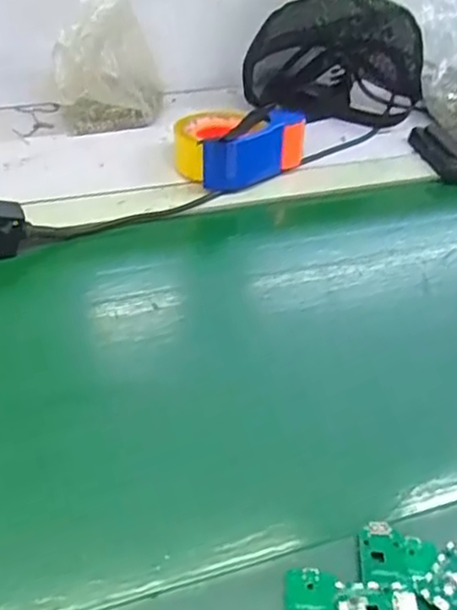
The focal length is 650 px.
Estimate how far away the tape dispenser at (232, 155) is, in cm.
79.7
